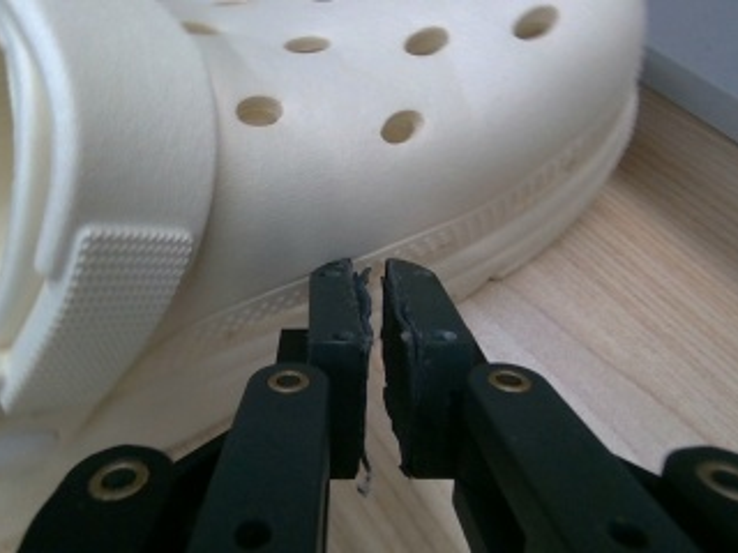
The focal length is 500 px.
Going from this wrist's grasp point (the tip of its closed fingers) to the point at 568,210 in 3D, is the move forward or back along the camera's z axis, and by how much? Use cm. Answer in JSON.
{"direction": "forward", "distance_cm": 2.7}

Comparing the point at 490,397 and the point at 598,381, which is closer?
the point at 490,397

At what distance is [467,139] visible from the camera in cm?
8.7

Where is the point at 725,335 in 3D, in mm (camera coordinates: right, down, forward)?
(93, 15, 138)

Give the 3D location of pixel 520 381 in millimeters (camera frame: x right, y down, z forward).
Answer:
(21, 15, 74)

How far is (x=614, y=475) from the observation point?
0.182 ft

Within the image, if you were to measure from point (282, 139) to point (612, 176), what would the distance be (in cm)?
12.3

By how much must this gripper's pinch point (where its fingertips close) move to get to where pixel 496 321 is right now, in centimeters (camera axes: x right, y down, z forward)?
(3.6, 0.6, 3.2)

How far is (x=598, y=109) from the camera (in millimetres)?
101

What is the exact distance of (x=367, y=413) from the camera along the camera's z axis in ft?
0.406

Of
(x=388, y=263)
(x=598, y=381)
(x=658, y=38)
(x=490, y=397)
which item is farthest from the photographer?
(x=658, y=38)

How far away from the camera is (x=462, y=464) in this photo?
7.9 centimetres

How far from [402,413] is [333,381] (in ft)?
0.048

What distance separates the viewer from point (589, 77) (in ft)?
0.318

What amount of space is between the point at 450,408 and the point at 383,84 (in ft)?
0.175

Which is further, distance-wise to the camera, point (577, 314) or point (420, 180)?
point (577, 314)

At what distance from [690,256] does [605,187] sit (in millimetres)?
30

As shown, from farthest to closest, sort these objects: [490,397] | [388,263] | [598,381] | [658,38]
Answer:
[658,38]
[598,381]
[388,263]
[490,397]

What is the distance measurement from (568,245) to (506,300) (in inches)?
1.01

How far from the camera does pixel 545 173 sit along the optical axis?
104mm

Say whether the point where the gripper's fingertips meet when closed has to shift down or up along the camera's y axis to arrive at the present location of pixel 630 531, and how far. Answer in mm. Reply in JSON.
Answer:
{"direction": "down", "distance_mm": 18}

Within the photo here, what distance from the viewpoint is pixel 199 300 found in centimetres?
7.9

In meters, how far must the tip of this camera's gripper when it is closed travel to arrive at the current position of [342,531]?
0.060

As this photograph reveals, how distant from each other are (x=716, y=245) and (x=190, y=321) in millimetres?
144

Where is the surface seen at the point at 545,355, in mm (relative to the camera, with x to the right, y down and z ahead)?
(47, 22, 140)

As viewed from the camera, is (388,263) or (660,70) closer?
(388,263)

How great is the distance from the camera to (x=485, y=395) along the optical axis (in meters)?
0.070
